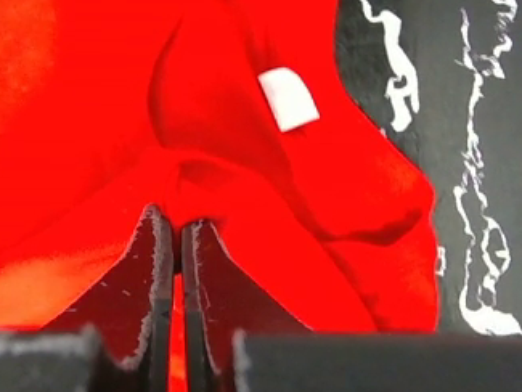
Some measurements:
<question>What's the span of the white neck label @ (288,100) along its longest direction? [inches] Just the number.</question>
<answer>1.0</answer>
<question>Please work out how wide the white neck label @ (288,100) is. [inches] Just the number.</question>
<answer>0.7</answer>
